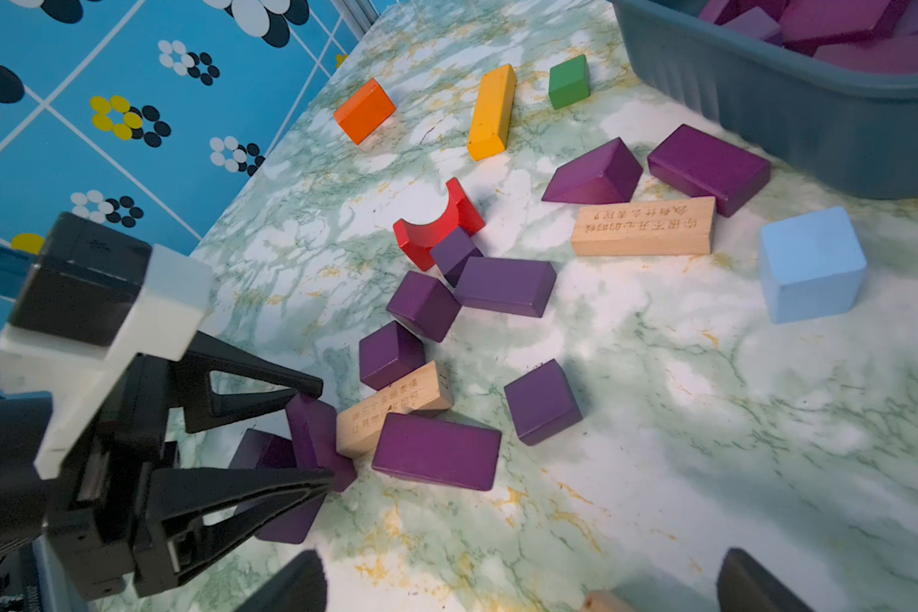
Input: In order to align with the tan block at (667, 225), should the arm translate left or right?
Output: Right.
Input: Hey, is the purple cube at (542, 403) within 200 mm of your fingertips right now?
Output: Yep.
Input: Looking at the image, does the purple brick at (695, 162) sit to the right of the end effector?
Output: Yep.
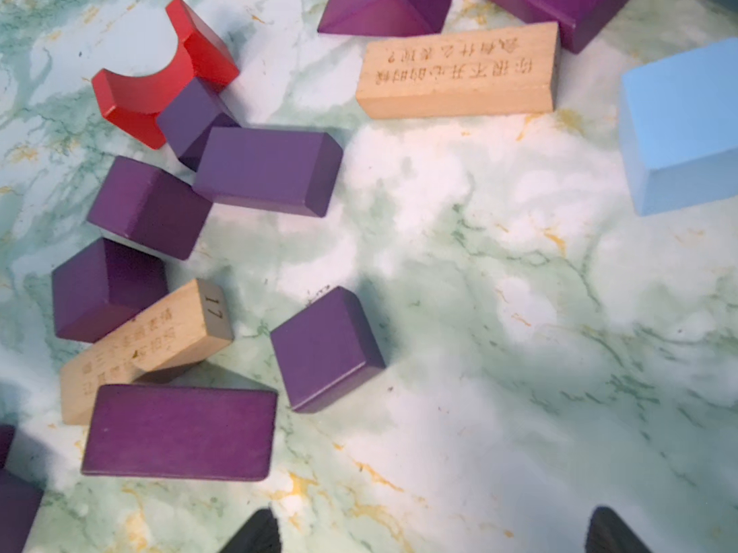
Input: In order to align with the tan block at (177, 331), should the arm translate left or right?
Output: Left.
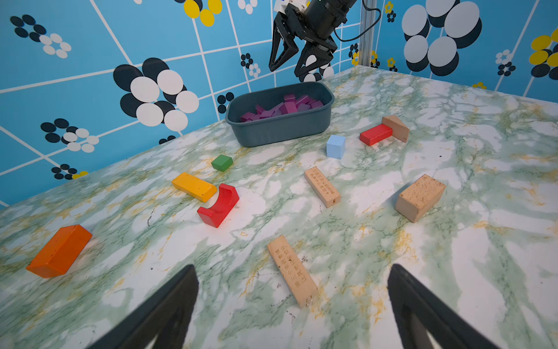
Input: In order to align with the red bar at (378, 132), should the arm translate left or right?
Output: Right.
